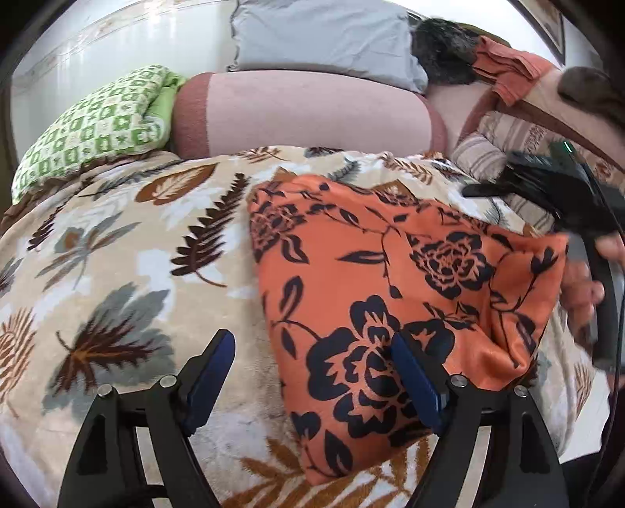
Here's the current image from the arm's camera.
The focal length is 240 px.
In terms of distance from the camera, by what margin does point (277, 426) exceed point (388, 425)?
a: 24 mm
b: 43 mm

b

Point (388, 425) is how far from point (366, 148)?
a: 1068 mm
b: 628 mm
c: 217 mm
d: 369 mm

b

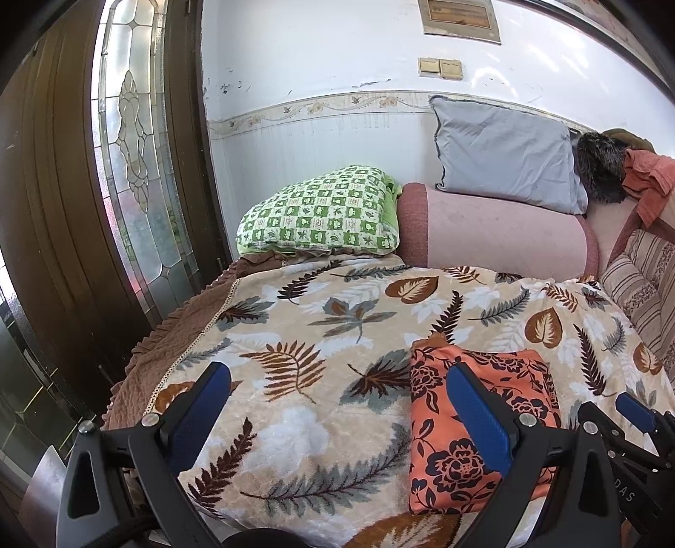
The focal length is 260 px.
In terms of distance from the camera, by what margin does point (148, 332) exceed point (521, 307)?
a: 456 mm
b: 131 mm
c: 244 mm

c

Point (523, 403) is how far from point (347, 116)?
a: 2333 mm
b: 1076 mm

b

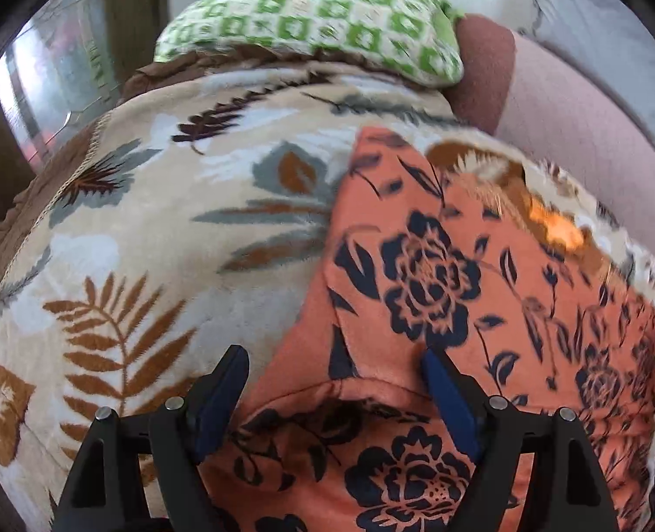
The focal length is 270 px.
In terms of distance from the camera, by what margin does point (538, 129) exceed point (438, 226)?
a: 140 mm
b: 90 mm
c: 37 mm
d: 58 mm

a

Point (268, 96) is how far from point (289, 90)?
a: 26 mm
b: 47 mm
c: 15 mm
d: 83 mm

a

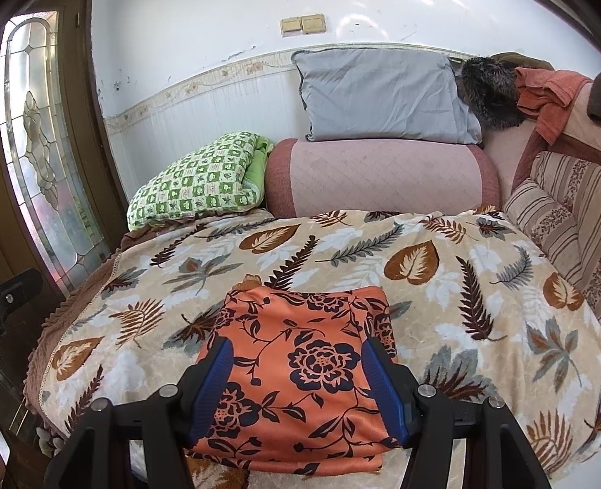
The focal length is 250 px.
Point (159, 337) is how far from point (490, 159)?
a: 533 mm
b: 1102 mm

b

